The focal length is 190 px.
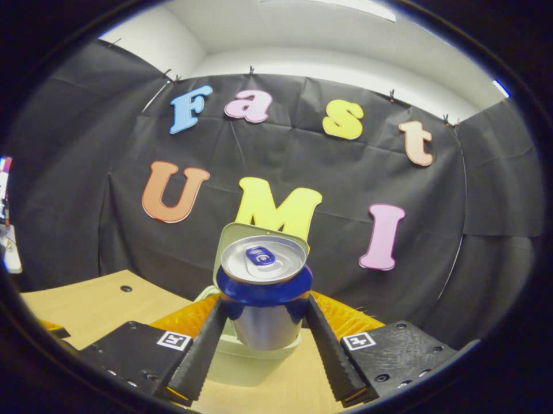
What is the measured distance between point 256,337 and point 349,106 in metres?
1.02

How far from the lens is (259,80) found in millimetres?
817

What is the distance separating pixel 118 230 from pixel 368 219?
1.20 metres

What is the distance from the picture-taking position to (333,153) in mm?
749

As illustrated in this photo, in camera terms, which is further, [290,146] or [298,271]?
[290,146]

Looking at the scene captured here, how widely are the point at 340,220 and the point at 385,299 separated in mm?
466

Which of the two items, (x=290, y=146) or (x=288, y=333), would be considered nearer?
(x=288, y=333)

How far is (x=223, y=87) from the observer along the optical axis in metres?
0.82

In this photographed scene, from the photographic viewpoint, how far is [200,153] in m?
0.77

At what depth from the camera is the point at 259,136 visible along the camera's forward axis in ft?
2.58

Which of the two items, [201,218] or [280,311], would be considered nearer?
[280,311]

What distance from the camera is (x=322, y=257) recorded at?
0.69 m

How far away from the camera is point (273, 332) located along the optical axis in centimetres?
10.3

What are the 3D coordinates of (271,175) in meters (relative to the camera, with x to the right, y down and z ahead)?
(-0.020, -0.151, 0.767)

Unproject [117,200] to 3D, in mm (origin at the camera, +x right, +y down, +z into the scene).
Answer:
(-821, -45, 680)

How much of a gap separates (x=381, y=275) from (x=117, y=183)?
135.2 cm

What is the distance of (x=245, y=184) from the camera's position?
0.76 meters

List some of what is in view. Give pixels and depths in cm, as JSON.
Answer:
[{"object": "pop can", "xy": [264, 299], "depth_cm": 9.0}]
